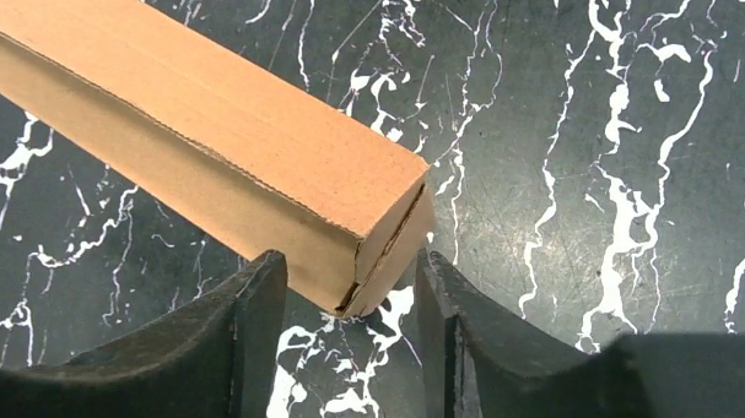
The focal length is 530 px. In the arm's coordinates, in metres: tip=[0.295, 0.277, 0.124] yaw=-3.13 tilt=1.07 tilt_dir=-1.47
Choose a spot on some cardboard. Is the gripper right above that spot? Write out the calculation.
Cardboard: at (275, 172)
Going straight down, the gripper lands at: (352, 263)
Gap right in the image ≈ -0.017 m
Gap up in the image ≈ 0.023 m
Image right, in the arm's axes = (cos(yaw), sin(yaw)) = (cos(-3.13), sin(-3.13)) = (-1.000, -0.012)
Image up, in the arm's axes = (-sin(yaw), cos(yaw)) = (0.012, -1.000)
Move = gap right × image right + gap up × image up = -0.017 × (-1.000, -0.012) + 0.023 × (0.012, -1.000) = (0.017, -0.023) m
Goal = tip + move = (0.295, 0.277) + (0.017, -0.023) = (0.312, 0.254) m
Length of the move = √(0.017² + (-0.023)²) = 0.029 m
Lined up (within 0.02 m)? 0.029 ≥ 0.02, so no
